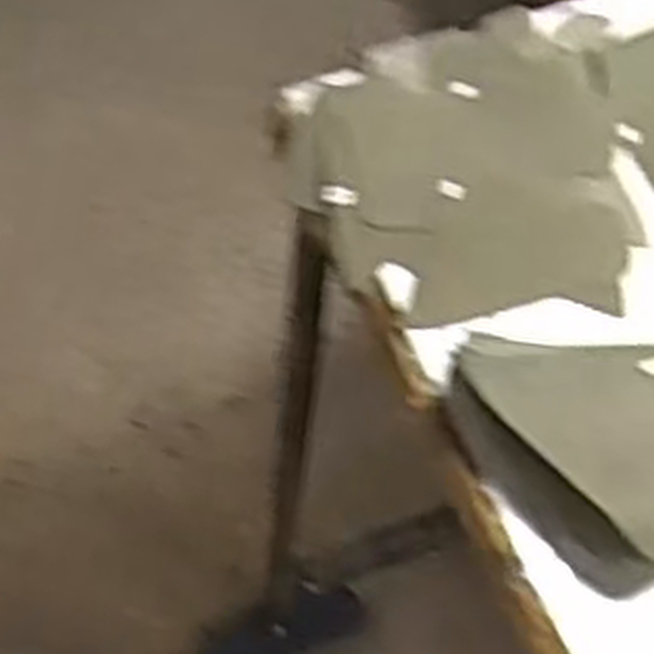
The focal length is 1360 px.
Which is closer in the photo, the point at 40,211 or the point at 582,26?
the point at 582,26

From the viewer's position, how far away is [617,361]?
2.139 ft

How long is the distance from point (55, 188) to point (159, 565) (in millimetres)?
548

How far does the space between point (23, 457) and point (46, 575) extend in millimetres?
148

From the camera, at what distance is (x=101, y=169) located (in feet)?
5.88

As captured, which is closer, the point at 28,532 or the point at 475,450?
the point at 475,450

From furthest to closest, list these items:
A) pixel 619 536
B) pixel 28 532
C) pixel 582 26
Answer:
pixel 28 532
pixel 582 26
pixel 619 536

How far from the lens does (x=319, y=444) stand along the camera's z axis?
1.35m

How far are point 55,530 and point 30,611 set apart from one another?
100 millimetres

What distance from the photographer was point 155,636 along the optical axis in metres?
1.47

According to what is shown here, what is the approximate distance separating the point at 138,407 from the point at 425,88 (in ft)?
3.06

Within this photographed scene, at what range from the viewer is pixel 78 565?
1.51 metres

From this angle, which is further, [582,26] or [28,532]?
[28,532]

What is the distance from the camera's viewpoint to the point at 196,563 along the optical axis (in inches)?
59.49

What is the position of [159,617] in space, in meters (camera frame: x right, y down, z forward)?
(-0.185, 0.323, 1.481)

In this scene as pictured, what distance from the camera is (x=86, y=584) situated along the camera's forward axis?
1.50 m

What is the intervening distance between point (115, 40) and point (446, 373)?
136.1 cm

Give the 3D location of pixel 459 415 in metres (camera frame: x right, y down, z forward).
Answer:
(0.063, 0.043, 0.666)

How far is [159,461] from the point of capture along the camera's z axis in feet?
5.19

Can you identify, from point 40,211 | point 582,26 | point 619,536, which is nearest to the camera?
point 619,536

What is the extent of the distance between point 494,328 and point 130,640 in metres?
0.90

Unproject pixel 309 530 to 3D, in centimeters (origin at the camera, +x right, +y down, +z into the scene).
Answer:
(-1.8, 20.3, 135.6)

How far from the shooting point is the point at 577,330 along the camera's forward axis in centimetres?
69.1
